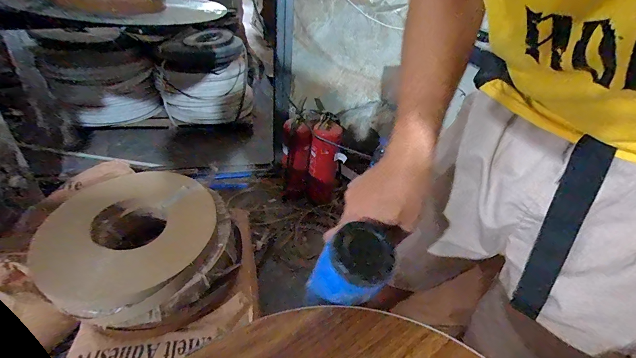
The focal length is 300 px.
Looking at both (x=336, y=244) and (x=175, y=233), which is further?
(x=175, y=233)

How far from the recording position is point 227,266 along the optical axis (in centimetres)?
78.6

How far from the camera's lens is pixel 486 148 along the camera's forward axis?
0.414 meters

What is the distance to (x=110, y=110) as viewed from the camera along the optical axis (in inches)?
63.19

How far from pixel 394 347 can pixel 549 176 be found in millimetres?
261

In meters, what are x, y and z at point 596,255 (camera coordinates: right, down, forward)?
(0.312, 0.086, 0.340)

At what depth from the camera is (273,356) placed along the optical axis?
29.4 cm

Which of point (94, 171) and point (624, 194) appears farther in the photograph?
point (94, 171)

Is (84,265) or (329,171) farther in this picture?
(329,171)

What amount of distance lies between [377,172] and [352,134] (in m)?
1.261

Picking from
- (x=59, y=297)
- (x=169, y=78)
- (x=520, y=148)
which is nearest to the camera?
(x=520, y=148)

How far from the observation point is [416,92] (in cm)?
36.5

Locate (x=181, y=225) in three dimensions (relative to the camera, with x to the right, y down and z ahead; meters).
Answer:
(-0.371, 0.126, 0.824)

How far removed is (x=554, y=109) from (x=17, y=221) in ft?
4.243

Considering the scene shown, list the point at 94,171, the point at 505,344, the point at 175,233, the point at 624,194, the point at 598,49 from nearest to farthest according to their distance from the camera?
the point at 598,49 → the point at 624,194 → the point at 505,344 → the point at 175,233 → the point at 94,171

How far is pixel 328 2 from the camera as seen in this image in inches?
50.36

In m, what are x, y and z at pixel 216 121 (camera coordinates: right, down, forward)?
(-0.617, -0.347, 1.843)

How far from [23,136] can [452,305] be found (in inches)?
72.44

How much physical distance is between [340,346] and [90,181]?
1.060m

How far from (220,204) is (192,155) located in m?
1.078

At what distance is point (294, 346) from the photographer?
0.997 feet

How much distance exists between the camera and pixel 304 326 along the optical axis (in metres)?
0.321

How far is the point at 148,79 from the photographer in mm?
1612
